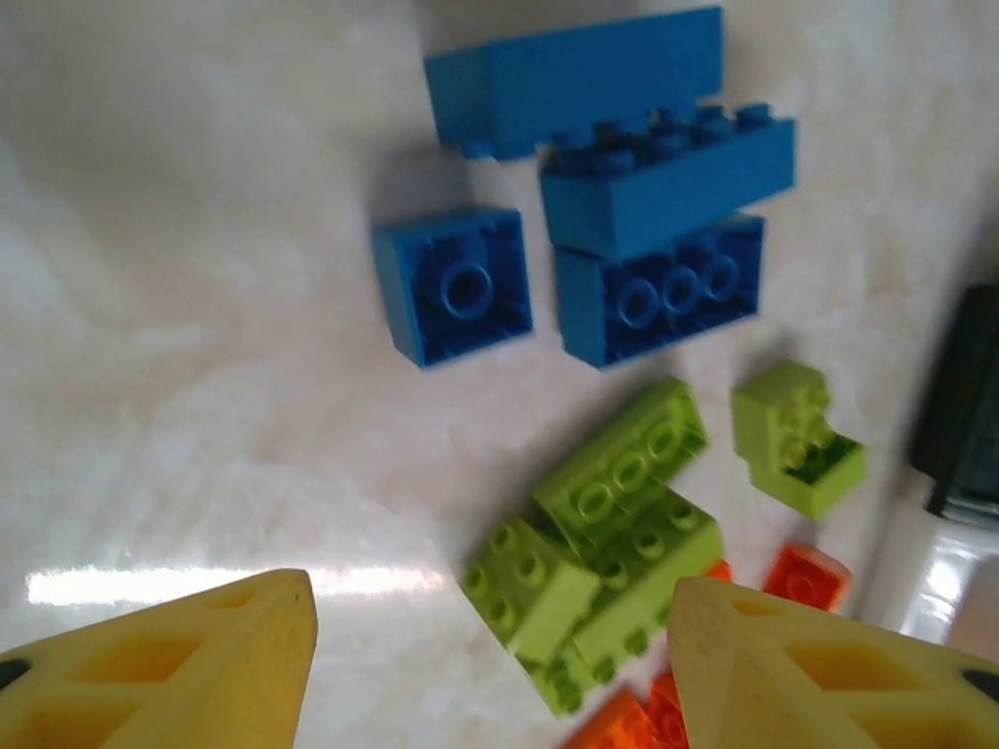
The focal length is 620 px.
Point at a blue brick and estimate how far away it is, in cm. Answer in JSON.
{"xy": [453, 272], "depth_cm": 14.1}
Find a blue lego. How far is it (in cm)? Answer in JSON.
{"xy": [511, 94], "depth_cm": 12.5}
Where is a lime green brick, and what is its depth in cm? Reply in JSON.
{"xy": [528, 585], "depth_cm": 18.3}
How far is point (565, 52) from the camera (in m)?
0.13
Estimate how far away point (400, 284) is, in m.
0.14
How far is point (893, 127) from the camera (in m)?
0.23
